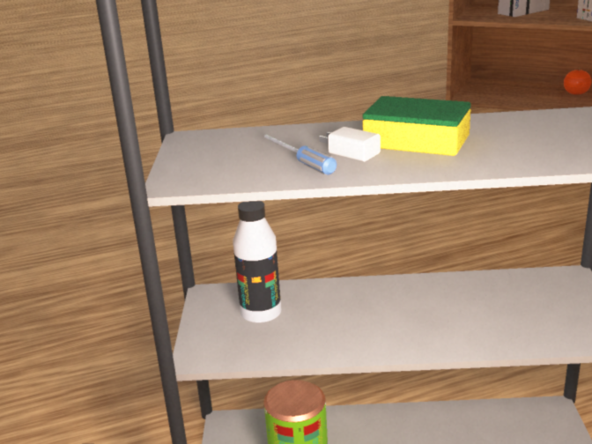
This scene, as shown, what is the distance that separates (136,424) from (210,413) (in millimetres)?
105

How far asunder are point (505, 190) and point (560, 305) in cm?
80.9

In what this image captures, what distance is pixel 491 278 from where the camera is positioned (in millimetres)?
934

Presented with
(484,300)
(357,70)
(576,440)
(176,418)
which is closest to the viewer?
(176,418)

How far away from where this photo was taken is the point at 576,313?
85.9 cm

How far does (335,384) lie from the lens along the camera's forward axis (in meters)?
1.10

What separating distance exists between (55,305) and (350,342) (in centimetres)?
70.4

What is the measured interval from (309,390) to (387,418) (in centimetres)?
16.4

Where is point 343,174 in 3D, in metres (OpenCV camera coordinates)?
(0.045, -0.045, 0.727)

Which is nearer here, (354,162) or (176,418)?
(354,162)

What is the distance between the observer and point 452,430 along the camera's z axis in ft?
3.27

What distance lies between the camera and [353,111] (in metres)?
2.18

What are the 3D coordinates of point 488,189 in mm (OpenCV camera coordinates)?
(421, -70, 1662)

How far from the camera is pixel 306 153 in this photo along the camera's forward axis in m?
0.74

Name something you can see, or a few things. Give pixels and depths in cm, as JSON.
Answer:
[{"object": "bottle", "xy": [256, 264], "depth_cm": 84.2}, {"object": "screwdriver", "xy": [311, 157], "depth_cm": 73.4}, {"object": "sponge", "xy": [419, 124], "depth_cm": 75.2}, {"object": "charger", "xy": [352, 144], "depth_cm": 75.0}]

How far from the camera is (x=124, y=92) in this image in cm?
65.1

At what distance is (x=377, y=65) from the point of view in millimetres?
2593
